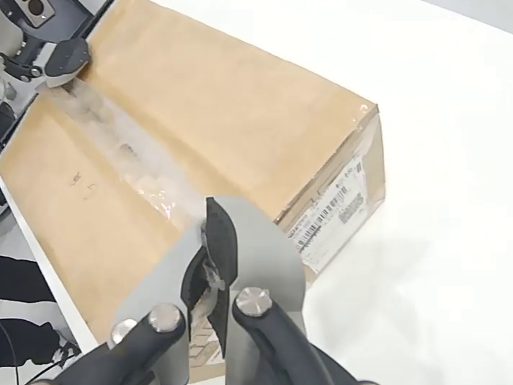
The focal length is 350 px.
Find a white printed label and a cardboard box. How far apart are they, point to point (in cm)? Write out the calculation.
White printed label: at (337, 214), depth ~ 27.4 cm
Cardboard box: at (190, 114), depth ~ 26.6 cm
Offset across the image ~ 13.8 cm
Depth offset = 27.4 - 26.6 = 0.8 cm
Straight-line distance = sqrt(offset across the image**2 + depth offset**2) = sqrt(13.8**2 + 0.8**2) = 13.8 cm
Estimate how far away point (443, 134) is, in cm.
33.5
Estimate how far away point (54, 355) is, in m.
1.144
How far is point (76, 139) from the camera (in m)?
0.321
